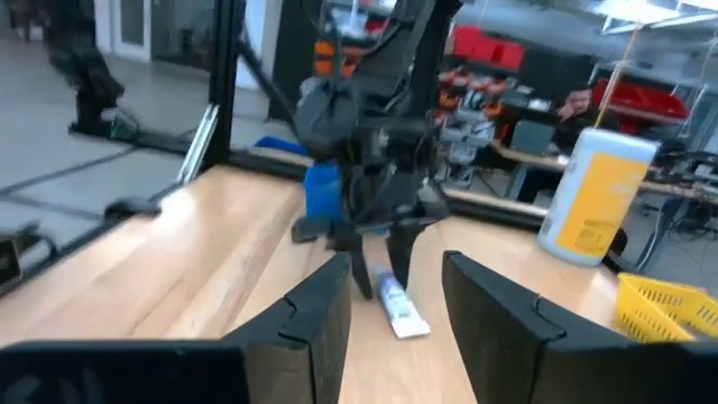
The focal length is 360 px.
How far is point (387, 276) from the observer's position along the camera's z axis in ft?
1.391

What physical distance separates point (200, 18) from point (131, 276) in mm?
4469

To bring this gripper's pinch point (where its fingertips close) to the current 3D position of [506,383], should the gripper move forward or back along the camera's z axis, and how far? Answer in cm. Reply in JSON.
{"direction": "back", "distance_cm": 4.0}

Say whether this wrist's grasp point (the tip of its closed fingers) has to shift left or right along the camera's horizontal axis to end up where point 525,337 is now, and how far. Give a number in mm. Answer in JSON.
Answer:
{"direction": "right", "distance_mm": 18}

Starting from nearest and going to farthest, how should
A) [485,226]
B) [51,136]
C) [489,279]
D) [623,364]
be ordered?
[623,364], [489,279], [485,226], [51,136]

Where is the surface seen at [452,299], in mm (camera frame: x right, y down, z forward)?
(24, 25, 96)

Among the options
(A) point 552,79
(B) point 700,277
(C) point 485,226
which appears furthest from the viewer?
(A) point 552,79

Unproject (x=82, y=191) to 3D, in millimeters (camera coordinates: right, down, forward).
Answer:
(-1612, -75, 2112)

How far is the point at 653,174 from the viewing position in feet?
7.199

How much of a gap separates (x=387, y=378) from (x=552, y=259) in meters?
0.434

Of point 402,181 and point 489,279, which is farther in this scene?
point 402,181

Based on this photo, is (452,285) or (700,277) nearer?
(452,285)

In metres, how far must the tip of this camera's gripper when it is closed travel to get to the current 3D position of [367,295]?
0.307

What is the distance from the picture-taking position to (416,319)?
381 mm

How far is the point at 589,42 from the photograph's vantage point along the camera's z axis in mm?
3516

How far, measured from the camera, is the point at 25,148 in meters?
2.454

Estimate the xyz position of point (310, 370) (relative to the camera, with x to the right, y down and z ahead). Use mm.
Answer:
(-8, 26, 58)

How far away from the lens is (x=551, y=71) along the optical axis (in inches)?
135.90

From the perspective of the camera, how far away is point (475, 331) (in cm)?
8.3

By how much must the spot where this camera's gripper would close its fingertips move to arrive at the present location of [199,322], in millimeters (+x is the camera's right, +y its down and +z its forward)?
(-152, 86, 212)

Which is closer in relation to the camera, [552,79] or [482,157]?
[482,157]

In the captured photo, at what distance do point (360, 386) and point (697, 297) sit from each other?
0.462 metres

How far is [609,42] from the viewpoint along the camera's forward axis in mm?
3514

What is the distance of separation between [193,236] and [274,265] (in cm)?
11.2

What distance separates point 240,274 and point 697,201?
110.53 inches

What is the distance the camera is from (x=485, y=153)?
212.6cm

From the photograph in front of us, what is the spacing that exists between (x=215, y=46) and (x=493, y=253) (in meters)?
0.563
